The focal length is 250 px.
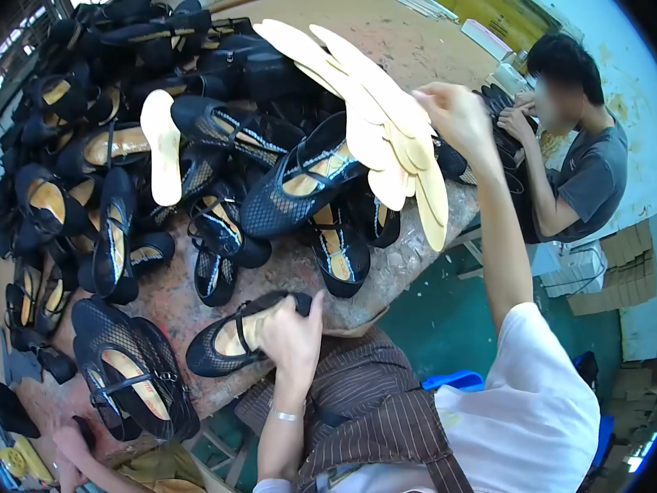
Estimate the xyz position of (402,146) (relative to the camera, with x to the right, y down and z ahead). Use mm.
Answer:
(101, -135, 312)

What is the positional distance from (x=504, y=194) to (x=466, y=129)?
81mm

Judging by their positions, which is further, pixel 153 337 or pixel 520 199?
pixel 520 199

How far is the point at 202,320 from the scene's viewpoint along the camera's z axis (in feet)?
1.297

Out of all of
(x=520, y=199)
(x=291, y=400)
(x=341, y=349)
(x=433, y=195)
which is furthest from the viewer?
(x=520, y=199)

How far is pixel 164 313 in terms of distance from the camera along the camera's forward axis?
38.6cm

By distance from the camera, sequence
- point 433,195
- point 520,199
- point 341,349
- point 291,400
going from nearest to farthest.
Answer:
point 291,400, point 433,195, point 341,349, point 520,199

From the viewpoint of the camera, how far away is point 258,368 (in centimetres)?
39.1

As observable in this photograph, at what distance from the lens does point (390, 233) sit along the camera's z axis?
0.391m

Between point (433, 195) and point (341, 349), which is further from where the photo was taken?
point (341, 349)

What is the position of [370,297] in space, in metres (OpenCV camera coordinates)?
(0.073, 0.088, 0.430)

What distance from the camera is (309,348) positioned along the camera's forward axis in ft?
0.989

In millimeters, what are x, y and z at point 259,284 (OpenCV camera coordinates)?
(-120, 66, 428)

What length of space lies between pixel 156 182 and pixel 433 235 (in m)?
0.424

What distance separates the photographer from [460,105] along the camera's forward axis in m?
0.219

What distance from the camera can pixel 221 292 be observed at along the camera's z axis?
1.247 feet

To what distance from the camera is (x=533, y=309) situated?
228 millimetres

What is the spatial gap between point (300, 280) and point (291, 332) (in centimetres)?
13.6

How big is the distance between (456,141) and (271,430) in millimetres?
437

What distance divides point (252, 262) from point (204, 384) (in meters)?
0.256

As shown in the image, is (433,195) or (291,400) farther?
(433,195)

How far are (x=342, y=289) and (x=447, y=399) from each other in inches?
9.05

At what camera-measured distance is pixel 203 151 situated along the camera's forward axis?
37.7 cm
